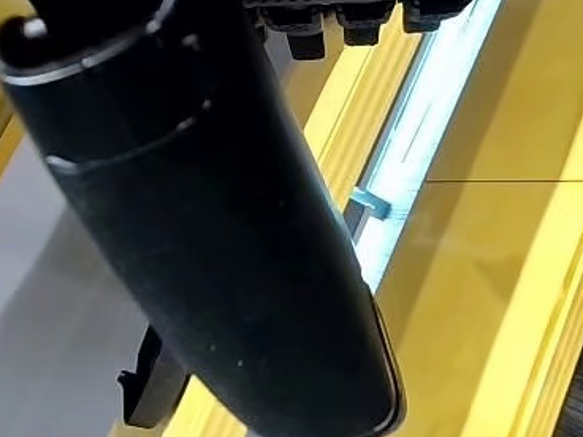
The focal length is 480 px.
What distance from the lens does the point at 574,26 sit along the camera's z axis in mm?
791

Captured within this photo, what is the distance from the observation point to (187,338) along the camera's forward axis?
0.07m

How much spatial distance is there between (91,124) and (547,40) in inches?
38.89

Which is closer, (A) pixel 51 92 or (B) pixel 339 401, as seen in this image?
(A) pixel 51 92

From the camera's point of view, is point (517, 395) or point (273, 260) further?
point (517, 395)

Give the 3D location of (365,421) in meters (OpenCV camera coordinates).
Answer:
(0.013, 0.035, 0.085)

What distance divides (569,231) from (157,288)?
69.5cm

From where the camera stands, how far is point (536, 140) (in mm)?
768

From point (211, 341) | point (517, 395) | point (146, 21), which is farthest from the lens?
point (517, 395)

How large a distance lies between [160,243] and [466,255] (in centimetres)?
81.1

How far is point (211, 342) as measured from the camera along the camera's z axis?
0.07 m

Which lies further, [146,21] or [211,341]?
[211,341]

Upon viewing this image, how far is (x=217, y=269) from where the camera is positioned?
0.203ft

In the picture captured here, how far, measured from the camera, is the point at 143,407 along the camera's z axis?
0.54 metres

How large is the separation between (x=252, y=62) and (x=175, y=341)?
0.134 ft

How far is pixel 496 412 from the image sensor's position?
626 millimetres

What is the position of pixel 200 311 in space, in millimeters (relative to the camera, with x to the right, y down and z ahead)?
(-12, 12, 65)

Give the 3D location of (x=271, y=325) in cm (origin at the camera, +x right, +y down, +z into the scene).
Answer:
(-0.3, 1.5, 6.8)

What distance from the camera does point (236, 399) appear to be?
7.8 centimetres

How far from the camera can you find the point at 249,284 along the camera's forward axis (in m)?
0.06

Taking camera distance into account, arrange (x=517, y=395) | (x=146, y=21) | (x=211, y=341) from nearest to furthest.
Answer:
(x=146, y=21)
(x=211, y=341)
(x=517, y=395)
